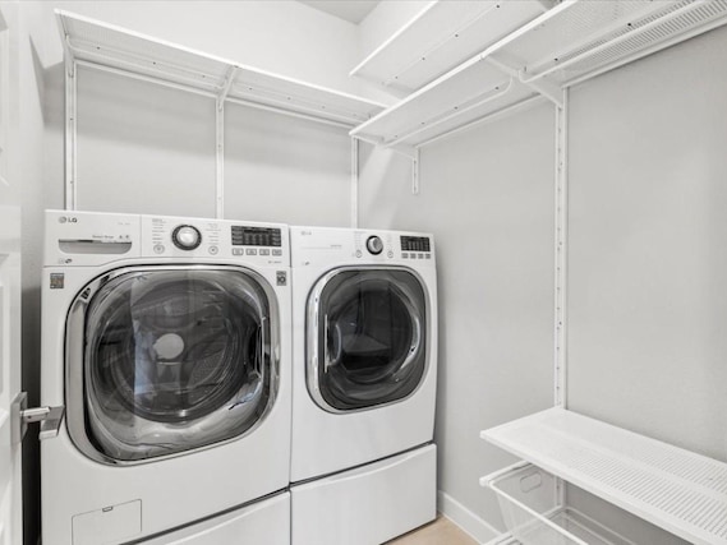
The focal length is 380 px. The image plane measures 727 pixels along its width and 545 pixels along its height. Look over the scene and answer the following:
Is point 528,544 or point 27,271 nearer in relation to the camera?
point 528,544

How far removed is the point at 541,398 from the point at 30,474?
201 centimetres

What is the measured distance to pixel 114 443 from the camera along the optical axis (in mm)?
1269

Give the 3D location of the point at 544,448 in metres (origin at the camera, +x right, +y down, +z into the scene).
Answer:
(0.55, 0.53, 1.13)

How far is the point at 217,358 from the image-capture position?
1.47 metres

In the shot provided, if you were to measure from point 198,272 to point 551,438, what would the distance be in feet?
4.33

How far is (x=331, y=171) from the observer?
8.47 ft

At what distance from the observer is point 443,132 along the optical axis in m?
1.97

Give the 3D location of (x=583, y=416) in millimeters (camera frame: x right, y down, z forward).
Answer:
(799, 523, 1356)

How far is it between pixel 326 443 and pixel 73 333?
1.00 metres

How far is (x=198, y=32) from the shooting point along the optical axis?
213 centimetres

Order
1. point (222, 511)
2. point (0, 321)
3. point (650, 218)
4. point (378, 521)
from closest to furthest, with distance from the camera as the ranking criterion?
1. point (0, 321)
2. point (650, 218)
3. point (222, 511)
4. point (378, 521)

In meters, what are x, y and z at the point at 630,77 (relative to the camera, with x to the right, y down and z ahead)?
(0.89, -0.65, 1.24)

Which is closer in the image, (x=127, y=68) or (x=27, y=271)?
(x=27, y=271)

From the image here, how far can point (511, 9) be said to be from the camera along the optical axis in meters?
1.41

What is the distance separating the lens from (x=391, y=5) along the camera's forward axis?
236 centimetres

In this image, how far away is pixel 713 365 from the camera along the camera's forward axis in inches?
41.5

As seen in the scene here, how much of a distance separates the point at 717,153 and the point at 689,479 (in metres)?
0.89

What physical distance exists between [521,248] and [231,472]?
1452mm

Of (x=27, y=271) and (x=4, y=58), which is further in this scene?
(x=27, y=271)

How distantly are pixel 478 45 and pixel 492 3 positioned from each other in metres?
0.30

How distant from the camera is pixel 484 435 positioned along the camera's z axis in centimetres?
123

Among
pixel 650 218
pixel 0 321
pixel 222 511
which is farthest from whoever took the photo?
pixel 222 511
